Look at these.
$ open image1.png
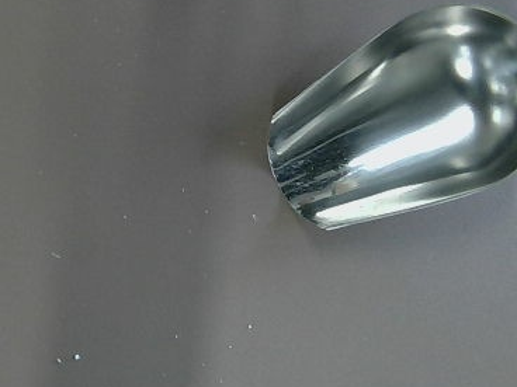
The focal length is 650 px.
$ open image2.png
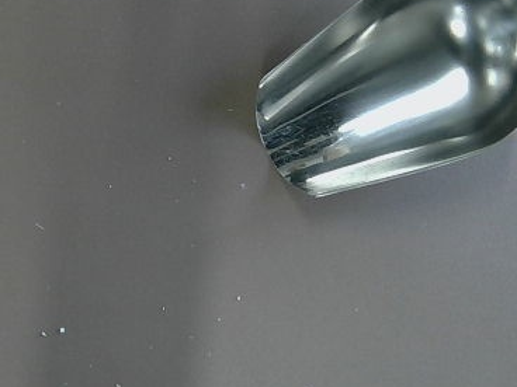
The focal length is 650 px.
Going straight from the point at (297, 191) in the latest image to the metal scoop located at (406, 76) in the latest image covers 3.3 in.
